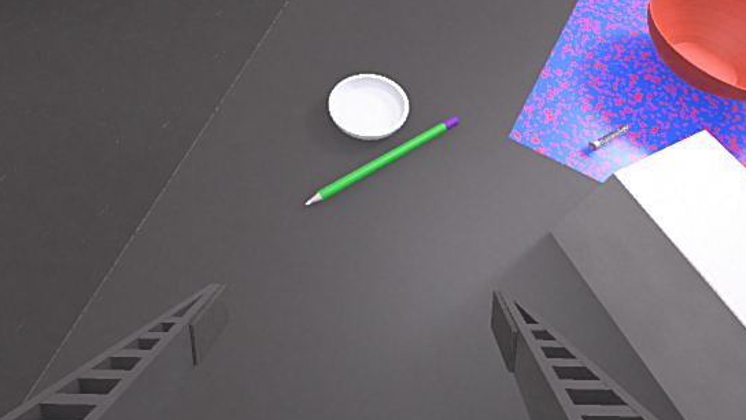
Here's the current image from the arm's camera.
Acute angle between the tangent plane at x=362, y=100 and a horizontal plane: 0°
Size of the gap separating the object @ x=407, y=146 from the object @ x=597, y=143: 12 cm
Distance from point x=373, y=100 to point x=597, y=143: 20 cm
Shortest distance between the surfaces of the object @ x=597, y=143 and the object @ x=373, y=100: 16 cm
